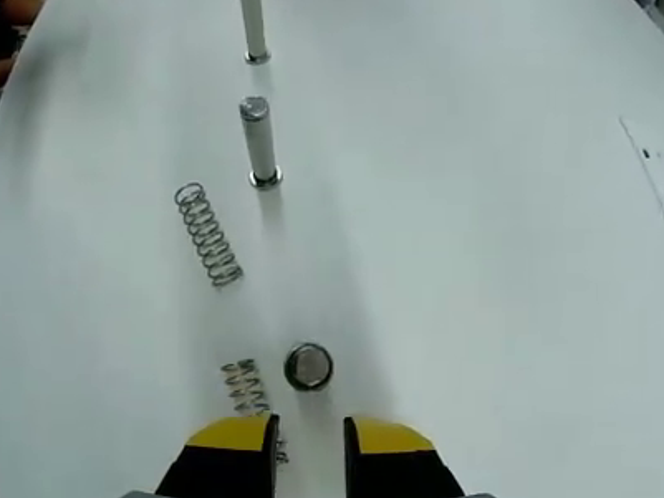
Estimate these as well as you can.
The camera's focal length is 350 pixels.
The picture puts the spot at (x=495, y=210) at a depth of 7.4 inches.
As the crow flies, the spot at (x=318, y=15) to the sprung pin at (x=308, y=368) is 9.8 inches.
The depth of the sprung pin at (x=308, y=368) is 6.0 inches.
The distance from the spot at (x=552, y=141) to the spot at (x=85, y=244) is 12.4 inches.
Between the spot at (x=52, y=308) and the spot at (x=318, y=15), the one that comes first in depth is the spot at (x=52, y=308).
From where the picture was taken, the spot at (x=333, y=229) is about 6.9 inches away.
